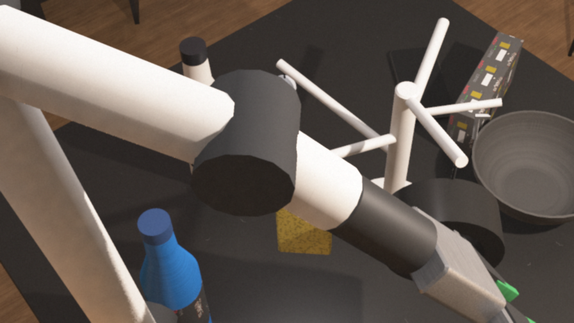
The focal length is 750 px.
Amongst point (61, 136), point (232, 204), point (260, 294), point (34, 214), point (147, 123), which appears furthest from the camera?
point (61, 136)

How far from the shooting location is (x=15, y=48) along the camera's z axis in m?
0.353

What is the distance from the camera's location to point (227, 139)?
38.2 cm

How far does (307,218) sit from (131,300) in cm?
19.4

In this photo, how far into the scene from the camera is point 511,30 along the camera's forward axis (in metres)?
2.177

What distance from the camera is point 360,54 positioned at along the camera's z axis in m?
1.141

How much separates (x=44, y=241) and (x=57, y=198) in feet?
0.133

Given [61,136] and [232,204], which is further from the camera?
[61,136]

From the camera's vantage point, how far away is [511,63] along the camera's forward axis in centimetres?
101.2

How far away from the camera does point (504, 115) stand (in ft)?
3.194

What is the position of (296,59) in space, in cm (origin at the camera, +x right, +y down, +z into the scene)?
(1.4, -15.6, 113.9)

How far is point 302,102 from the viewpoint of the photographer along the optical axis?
42.65 inches

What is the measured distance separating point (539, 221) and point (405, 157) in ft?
0.616

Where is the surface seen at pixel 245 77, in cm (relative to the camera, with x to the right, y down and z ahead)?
(-2.3, -4.6, 40.9)

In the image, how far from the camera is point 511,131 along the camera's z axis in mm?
991

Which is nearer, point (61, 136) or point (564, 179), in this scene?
point (564, 179)

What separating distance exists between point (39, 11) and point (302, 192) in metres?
1.894
